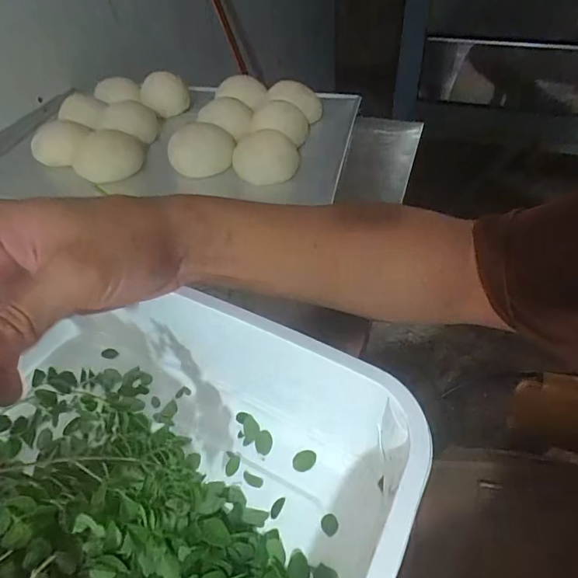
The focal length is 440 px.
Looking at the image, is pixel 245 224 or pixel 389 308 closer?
pixel 245 224

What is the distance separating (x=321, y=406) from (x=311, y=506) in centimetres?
5.9

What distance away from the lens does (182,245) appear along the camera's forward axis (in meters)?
0.251

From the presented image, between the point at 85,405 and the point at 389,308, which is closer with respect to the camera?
the point at 85,405

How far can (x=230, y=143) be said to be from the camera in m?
0.520

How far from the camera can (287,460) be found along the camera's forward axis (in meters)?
0.287

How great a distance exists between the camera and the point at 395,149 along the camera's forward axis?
553 mm

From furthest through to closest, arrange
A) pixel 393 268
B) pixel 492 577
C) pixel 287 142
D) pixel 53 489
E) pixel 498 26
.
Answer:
pixel 498 26, pixel 287 142, pixel 492 577, pixel 393 268, pixel 53 489

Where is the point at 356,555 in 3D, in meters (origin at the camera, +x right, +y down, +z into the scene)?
(0.037, 0.147, 0.245)

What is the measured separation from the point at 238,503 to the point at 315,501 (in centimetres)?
4.6

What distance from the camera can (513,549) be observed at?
16.20 inches

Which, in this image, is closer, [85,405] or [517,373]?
[85,405]

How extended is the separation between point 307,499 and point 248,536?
4.0 centimetres

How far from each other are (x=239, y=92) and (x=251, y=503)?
49.5 centimetres

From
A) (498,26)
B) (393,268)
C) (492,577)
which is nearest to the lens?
(393,268)

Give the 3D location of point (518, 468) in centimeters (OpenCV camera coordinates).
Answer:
(24.2, 18.9, 46.8)

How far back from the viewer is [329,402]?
0.288 m

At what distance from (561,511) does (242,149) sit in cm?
49.0

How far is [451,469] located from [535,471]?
82mm

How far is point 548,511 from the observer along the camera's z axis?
42.5cm

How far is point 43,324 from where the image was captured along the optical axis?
0.681ft

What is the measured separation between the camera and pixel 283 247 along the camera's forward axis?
0.948 feet

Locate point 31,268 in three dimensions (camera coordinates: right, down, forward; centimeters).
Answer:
(-12.5, -1.0, 21.5)
